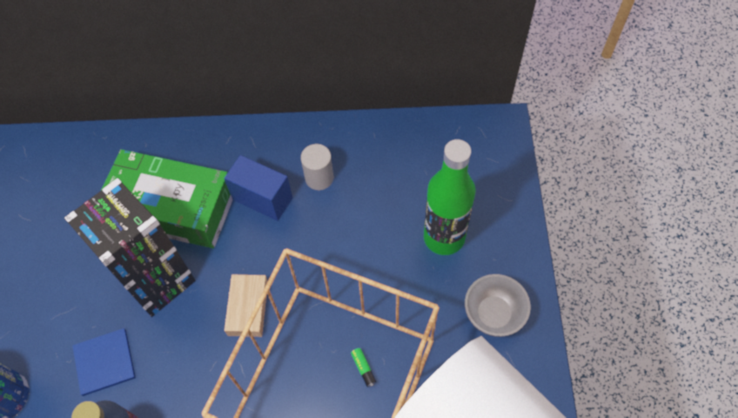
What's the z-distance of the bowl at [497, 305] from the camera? About 98.7cm
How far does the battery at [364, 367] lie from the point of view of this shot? About 94.2cm
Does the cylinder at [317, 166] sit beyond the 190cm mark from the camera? No
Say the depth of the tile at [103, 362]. About 96.1cm
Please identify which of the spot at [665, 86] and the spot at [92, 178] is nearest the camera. The spot at [92, 178]
